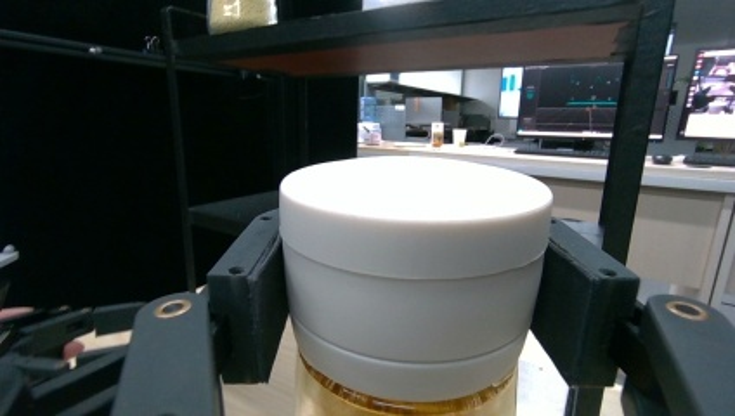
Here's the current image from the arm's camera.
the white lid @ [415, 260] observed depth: 6 cm
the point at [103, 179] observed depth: 108 cm
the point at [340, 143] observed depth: 170 cm
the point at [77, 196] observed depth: 103 cm
